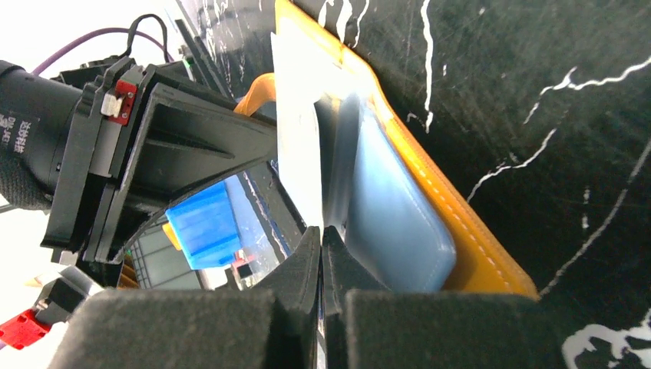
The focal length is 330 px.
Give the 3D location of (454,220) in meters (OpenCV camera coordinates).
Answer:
(0.035, 0.009, 0.091)

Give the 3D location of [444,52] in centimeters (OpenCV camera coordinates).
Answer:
(3.1, -3.5, 8.7)

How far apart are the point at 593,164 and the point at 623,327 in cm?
3.7

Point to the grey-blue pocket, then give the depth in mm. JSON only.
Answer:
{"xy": [391, 223], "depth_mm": 114}

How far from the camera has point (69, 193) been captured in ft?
0.50

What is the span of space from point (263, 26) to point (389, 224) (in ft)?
0.47

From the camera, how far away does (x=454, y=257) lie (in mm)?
92

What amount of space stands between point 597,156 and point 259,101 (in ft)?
0.55

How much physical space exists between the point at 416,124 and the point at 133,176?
14.8 centimetres

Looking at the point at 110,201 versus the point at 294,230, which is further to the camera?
the point at 294,230

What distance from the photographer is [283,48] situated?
0.15 meters

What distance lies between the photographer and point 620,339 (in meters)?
0.07

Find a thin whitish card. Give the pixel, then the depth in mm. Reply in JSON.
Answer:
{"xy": [295, 154], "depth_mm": 175}

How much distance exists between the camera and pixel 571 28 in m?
0.06

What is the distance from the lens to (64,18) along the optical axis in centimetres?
57.0

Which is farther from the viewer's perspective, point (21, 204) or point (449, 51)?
point (21, 204)

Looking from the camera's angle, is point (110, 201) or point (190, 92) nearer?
point (110, 201)

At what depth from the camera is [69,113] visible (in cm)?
15.5

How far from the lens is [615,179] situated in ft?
0.20
